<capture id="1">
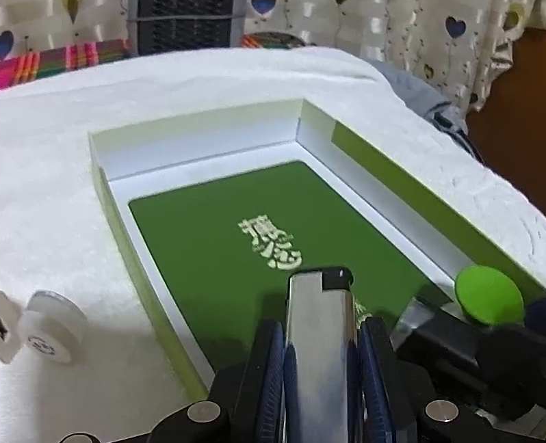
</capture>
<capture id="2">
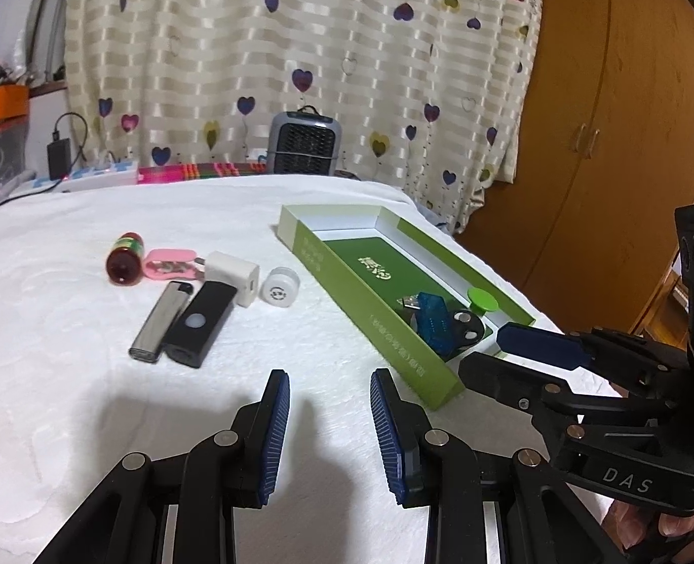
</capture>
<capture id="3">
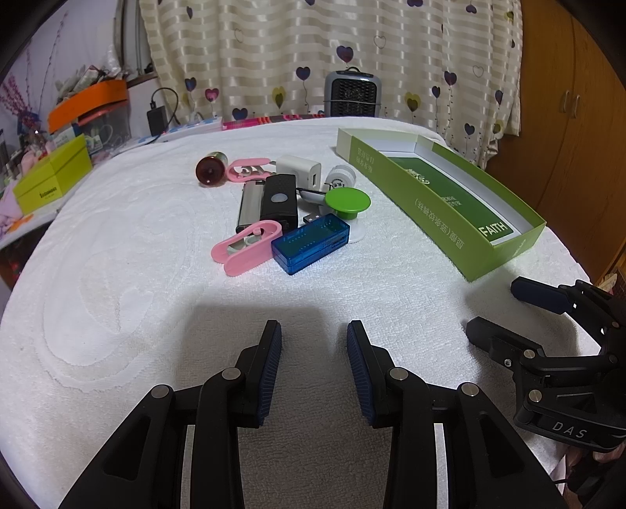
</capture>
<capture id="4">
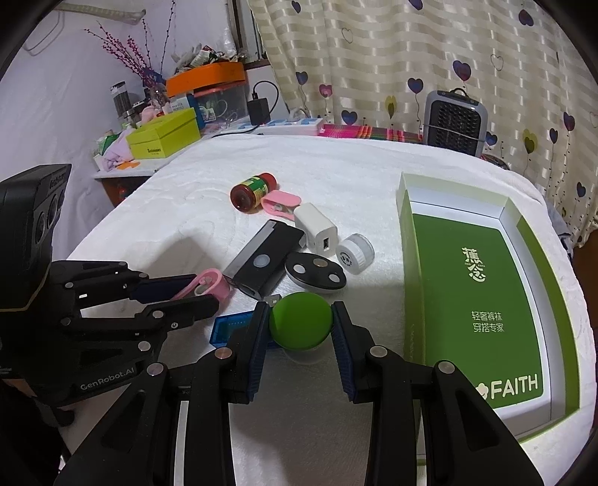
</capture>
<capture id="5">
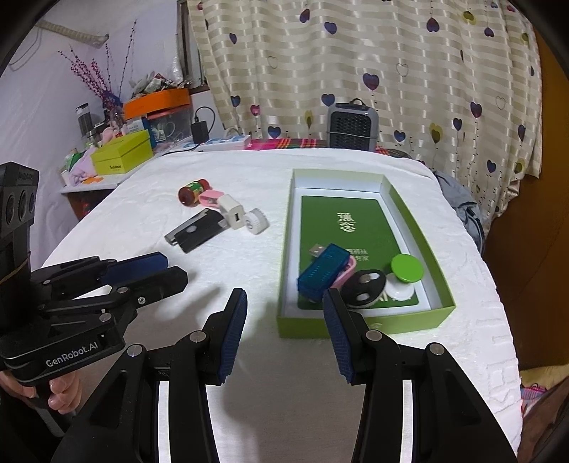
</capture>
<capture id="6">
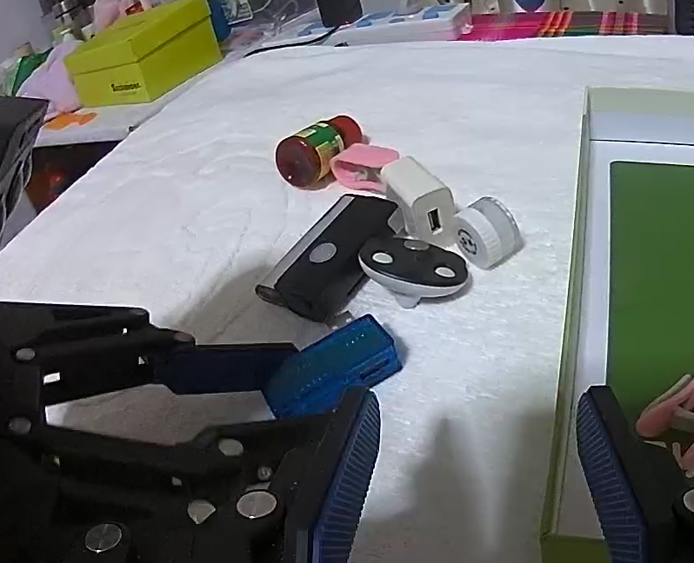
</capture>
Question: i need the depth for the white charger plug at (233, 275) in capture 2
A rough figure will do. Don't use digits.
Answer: Two hundred fifteen millimetres.

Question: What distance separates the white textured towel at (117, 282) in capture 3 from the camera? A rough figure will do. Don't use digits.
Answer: One hundred thirty-nine millimetres.

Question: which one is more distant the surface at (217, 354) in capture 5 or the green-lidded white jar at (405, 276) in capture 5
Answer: The green-lidded white jar at (405, 276) in capture 5.

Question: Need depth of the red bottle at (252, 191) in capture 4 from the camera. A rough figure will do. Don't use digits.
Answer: Two hundred twenty-six millimetres.

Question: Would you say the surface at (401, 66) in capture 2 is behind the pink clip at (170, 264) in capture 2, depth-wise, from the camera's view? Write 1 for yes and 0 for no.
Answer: 1

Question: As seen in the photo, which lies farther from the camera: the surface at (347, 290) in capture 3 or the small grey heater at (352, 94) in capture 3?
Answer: The small grey heater at (352, 94) in capture 3.

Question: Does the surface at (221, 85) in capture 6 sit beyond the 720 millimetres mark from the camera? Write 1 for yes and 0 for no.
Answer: 0

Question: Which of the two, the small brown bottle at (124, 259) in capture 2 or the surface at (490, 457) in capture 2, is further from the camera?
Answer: The small brown bottle at (124, 259) in capture 2.

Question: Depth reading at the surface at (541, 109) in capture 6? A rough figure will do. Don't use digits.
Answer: Three hundred nineteen millimetres.

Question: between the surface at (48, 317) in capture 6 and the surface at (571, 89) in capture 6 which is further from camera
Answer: The surface at (571, 89) in capture 6.

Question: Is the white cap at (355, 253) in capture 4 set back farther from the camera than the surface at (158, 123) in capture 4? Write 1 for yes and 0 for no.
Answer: 0

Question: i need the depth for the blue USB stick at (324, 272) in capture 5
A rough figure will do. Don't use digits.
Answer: One hundred seventy-three millimetres.

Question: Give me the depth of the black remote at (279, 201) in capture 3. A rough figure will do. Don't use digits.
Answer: One hundred seventy-six millimetres.

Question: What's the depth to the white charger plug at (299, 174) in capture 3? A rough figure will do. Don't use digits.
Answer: Two hundred six millimetres.

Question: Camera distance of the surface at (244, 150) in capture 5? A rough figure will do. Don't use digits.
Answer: Five hundred fifteen millimetres.

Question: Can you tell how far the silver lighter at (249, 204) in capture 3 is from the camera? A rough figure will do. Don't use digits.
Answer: One hundred ninety millimetres.

